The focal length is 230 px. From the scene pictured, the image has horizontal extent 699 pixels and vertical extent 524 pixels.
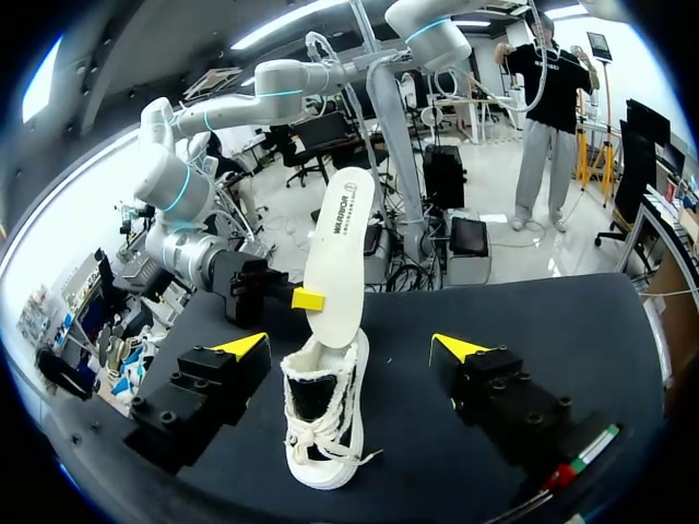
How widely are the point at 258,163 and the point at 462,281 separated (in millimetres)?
5162

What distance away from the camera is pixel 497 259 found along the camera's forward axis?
134.0cm

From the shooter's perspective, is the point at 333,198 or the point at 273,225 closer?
the point at 333,198

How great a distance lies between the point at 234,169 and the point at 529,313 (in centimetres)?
276.8

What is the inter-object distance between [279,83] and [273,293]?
0.486 metres

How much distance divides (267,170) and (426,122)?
11.466 feet

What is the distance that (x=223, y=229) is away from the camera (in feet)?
5.902

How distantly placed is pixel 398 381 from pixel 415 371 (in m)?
0.029

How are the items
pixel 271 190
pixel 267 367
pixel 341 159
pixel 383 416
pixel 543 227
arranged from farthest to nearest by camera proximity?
pixel 271 190 > pixel 341 159 > pixel 543 227 > pixel 383 416 > pixel 267 367

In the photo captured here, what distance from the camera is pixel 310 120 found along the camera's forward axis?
57.50 inches

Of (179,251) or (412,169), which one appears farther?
(412,169)

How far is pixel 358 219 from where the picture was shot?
0.965 feet

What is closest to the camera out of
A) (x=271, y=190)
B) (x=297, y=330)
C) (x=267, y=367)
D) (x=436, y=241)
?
(x=267, y=367)

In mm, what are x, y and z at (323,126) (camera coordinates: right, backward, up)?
(-204, -1485, 955)

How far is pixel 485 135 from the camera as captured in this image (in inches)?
124.02

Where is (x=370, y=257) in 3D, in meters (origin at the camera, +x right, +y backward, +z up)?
(0.098, -1.198, 0.000)

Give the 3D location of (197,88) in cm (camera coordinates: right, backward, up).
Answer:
(-318.2, -297.4, 346.3)

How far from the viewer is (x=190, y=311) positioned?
54.5cm

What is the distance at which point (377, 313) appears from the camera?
39.0 centimetres

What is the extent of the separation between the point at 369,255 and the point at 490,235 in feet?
3.408

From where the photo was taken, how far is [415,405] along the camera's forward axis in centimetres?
25.4

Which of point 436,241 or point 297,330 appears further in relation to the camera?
point 436,241

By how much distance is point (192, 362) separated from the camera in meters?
0.061
